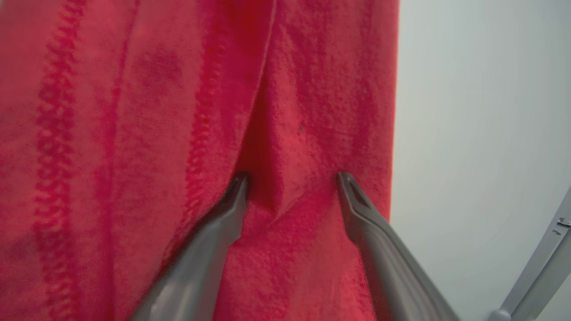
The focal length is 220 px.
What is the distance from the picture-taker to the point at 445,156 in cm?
33.2

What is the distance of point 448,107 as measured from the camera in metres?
0.321

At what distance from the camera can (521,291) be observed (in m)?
0.430

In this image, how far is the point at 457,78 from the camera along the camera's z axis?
0.317 m

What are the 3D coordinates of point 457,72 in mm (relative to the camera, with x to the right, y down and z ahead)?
(257, -131, 316)

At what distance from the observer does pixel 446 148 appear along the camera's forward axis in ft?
1.087

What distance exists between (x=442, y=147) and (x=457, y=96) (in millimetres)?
78

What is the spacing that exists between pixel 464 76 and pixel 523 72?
0.533ft

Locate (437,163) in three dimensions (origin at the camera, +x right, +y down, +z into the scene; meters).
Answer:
(0.235, 0.005, 0.333)

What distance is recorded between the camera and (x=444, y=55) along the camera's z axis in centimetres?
30.9

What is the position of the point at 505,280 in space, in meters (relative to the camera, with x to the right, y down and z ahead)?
(0.469, 0.257, 0.438)

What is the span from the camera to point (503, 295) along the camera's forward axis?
0.444 meters

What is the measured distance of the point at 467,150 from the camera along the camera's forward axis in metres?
0.336

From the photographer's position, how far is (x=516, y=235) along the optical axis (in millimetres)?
414
